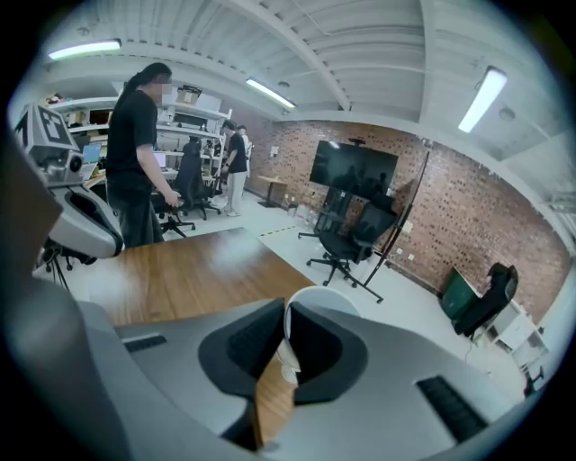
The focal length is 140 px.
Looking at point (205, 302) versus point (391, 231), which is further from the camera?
point (391, 231)

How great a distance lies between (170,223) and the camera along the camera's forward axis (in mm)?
1476

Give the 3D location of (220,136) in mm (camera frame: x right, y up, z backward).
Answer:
(-1252, 1742, -2140)

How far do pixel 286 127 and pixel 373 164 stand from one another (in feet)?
9.272

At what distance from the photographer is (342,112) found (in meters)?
2.270

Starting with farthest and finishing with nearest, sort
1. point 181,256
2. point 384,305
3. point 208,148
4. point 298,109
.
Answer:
point 298,109
point 208,148
point 384,305
point 181,256

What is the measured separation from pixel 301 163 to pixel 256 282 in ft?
10.878

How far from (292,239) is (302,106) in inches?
134.04

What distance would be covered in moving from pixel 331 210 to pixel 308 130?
2.217 meters

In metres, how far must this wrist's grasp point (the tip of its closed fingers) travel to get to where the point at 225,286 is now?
0.292

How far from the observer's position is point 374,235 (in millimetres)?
1338

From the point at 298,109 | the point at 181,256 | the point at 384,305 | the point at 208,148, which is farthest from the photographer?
the point at 298,109

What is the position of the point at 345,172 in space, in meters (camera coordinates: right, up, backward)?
(0.860, 0.824, -1.834)

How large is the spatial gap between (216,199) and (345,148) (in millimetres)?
2901

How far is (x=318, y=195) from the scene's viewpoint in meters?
2.616

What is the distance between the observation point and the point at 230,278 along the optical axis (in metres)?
0.360

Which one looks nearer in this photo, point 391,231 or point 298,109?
point 391,231

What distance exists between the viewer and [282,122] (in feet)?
10.933

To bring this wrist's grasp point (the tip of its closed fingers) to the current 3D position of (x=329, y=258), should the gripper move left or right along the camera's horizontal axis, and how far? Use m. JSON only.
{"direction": "right", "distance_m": 0.595}

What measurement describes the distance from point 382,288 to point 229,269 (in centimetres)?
204.8

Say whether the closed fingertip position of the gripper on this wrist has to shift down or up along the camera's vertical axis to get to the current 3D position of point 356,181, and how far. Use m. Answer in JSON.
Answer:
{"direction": "up", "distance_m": 0.719}

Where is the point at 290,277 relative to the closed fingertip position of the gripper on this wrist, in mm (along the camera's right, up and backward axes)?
(18, -108, -317)

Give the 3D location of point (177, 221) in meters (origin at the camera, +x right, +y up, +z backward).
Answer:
(-1.683, 0.109, -1.762)

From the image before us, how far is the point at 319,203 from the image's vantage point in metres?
2.625

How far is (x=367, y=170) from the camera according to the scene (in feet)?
5.360

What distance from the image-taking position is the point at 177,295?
0.255 metres
